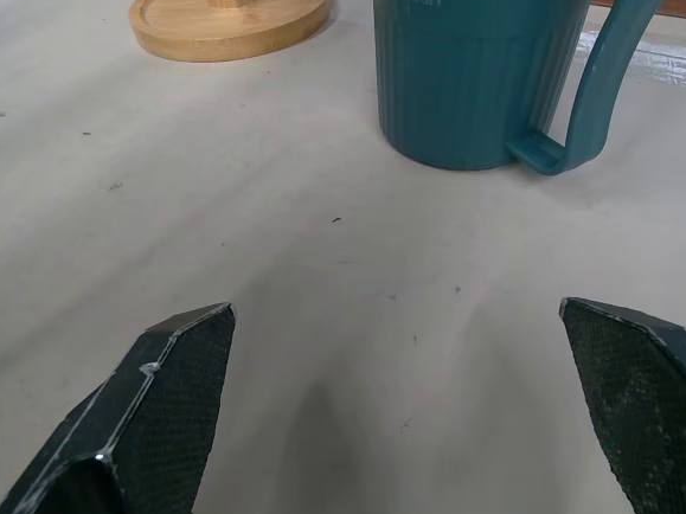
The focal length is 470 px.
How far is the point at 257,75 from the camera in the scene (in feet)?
0.796

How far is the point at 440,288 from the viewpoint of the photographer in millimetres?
142

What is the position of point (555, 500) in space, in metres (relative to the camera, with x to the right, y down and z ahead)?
(0.045, 0.052, 0.098)

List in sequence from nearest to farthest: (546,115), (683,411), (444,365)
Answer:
(683,411), (444,365), (546,115)

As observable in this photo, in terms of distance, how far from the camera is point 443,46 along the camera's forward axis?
0.149m

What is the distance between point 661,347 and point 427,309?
7.2 cm

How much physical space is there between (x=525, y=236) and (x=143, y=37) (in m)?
0.239

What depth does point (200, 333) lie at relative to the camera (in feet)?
0.274

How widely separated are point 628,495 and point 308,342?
0.081 m

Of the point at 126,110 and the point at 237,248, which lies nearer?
the point at 237,248

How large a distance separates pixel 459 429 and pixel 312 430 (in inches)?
1.40

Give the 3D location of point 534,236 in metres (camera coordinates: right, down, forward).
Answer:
(0.064, -0.007, 0.154)

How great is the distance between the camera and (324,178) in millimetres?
182

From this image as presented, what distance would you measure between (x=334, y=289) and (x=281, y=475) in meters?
0.056

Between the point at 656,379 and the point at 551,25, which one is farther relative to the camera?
the point at 551,25

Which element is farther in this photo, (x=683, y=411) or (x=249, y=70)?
(x=249, y=70)

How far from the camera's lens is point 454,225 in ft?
0.527

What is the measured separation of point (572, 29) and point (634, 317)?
114 millimetres

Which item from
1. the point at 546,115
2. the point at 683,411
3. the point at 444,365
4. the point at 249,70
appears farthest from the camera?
the point at 249,70

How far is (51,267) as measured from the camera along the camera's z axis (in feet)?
0.521

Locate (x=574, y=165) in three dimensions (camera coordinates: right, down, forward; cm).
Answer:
(8.0, -3.2, 15.9)

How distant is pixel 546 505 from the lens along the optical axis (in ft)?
0.320

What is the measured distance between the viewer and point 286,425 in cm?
11.4
